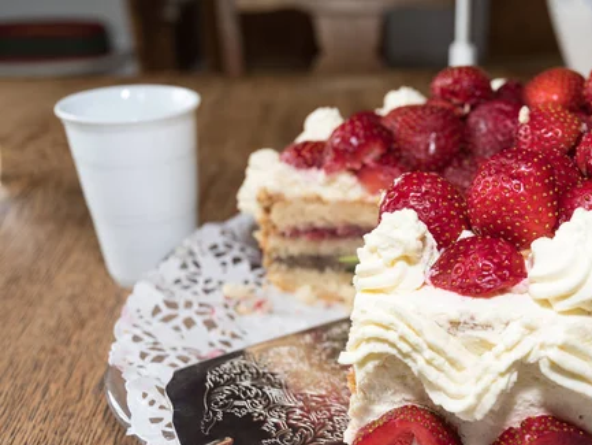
Compute the depth of the white paper cup at pixel (136, 170) in camera coordinates. Give it in cm. No need to be exact. Format: JSON
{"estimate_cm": 47}
What is the true 3D distance from the cream swirl at pixel (576, 264) to the white paper cup at pixel (136, 170), in cm? No need to be exact. Format: JSON
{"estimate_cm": 21}
Estimate the distance between the camera and the cream swirl at pixel (576, 264). Give it in cm. No need to be exact. Format: JSON
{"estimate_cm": 34}
distance from point (438, 144) to point (211, 253), in cm? No need to be exact. Format: JSON
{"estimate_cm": 11}
depth of point (285, 256)
Give it in cm. No need to be exact. Format: JSON
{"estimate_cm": 51}
